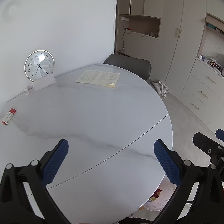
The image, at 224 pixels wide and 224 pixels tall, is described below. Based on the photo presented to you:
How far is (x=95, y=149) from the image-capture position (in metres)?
0.423

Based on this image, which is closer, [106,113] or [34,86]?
[106,113]

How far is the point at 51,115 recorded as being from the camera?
1.736ft

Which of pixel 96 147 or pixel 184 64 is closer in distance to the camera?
pixel 96 147

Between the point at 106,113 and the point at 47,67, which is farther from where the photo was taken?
the point at 47,67

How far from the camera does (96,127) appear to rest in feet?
1.630

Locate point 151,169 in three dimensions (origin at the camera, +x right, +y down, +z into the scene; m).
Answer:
(0.161, 0.235, 0.370)

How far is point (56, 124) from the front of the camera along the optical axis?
0.496m

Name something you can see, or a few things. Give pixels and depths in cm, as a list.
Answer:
- open book (98, 78): 77.9 cm
- round marble table (87, 112): 55.8 cm
- white card (44, 83): 68.6 cm
- wall clock (39, 67): 62.3 cm
- grey chair (128, 64): 93.0 cm

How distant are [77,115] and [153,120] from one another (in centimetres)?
40.3

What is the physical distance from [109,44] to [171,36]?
1.265m

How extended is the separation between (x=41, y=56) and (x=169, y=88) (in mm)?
2114

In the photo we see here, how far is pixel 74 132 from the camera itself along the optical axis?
0.473 metres

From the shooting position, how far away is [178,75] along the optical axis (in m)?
1.564

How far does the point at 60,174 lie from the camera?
33.5 cm

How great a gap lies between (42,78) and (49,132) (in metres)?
0.457

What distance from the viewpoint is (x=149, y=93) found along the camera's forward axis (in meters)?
0.692

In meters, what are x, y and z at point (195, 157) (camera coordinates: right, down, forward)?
(1.206, 0.652, 1.064)
